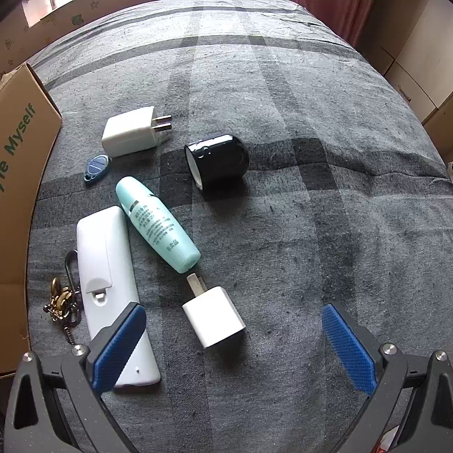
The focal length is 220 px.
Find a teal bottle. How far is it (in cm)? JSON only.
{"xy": [158, 224], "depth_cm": 13.1}
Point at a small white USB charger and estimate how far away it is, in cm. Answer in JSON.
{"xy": [213, 315], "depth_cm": 11.7}
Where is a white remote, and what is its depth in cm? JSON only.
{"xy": [109, 264], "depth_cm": 12.9}
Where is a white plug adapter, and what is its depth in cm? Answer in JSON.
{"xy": [131, 132], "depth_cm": 15.3}
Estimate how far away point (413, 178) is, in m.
0.17
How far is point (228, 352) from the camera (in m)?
0.13
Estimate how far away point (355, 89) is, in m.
0.21
